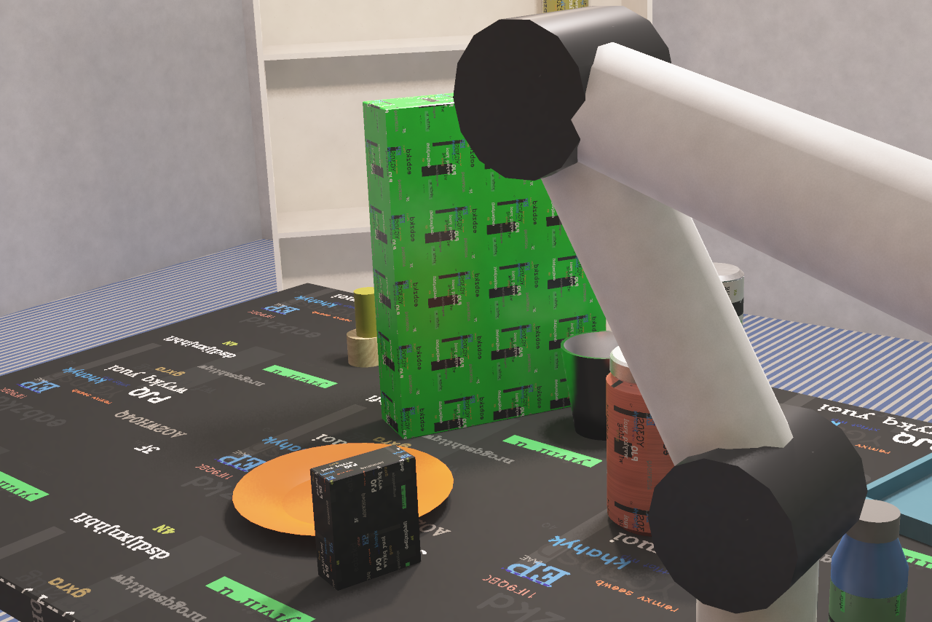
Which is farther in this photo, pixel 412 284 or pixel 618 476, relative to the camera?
pixel 412 284

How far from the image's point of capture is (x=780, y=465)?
65.5 centimetres

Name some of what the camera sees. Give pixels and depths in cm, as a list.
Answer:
- box [365, 516]: 89.6 cm

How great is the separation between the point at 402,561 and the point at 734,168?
1.506ft

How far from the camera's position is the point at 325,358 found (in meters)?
1.375

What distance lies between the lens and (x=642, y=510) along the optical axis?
0.947 m

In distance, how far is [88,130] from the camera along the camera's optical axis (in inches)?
173.32

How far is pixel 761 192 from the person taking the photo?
0.554m

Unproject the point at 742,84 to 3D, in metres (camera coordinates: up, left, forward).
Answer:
(0.652, -0.797, 3.764)

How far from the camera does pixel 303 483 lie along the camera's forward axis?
1062 mm

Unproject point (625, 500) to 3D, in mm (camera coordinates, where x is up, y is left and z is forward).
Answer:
(-138, -116, 953)

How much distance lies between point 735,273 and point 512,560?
0.356 metres

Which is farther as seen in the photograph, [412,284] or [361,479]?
[412,284]

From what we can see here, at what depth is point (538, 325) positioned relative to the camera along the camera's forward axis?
1.177 m

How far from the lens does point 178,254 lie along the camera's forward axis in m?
4.799

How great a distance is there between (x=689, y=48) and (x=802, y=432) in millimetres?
3290

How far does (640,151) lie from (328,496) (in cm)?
37.6

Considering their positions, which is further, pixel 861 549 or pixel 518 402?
pixel 518 402
